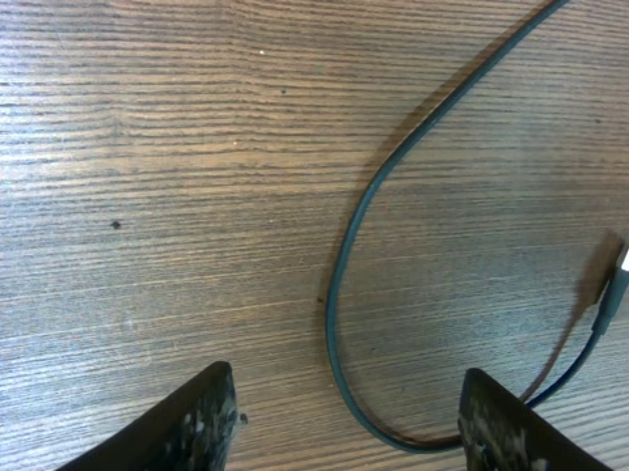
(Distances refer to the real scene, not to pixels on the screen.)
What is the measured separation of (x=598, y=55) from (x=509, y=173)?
0.067 m

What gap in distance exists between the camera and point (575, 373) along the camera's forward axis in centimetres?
22.7

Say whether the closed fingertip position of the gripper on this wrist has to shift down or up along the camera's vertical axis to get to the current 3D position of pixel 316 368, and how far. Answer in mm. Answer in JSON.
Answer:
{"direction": "down", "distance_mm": 25}

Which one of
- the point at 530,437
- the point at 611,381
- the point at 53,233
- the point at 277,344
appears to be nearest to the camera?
the point at 530,437

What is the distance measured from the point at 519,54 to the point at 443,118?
0.043 metres

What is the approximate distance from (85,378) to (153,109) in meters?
0.104

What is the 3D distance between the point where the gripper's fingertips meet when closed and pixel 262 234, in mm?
86

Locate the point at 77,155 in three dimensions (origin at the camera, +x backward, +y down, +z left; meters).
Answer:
(-0.148, -0.027, 0.078)

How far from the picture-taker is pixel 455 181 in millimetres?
180

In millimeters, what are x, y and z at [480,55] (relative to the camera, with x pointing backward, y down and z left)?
(-168, -74, -68)

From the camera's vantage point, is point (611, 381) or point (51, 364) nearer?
point (51, 364)

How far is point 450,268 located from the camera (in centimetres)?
19.1

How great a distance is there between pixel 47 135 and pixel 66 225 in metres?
0.030

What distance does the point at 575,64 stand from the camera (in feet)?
0.584

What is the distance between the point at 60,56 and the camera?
5.52 inches

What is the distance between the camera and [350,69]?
0.522 ft

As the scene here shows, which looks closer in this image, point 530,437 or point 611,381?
point 530,437

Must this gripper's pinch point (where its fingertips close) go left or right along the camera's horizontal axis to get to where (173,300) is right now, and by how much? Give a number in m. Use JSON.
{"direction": "left", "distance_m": 0.061}

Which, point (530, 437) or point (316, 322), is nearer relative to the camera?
point (530, 437)

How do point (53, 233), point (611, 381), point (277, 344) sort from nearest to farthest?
point (53, 233), point (277, 344), point (611, 381)

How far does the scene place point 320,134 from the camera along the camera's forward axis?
16.3 centimetres

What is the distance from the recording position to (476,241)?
0.624ft

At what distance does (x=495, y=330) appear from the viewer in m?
0.206

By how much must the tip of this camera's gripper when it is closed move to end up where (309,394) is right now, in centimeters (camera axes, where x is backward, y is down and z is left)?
(-9.7, 3.8, 1.0)

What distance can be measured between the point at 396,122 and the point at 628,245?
15.0 centimetres

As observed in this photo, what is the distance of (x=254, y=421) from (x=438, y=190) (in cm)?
12.9

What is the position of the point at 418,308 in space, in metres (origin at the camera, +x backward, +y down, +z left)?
(-0.192, 0.033, -0.048)
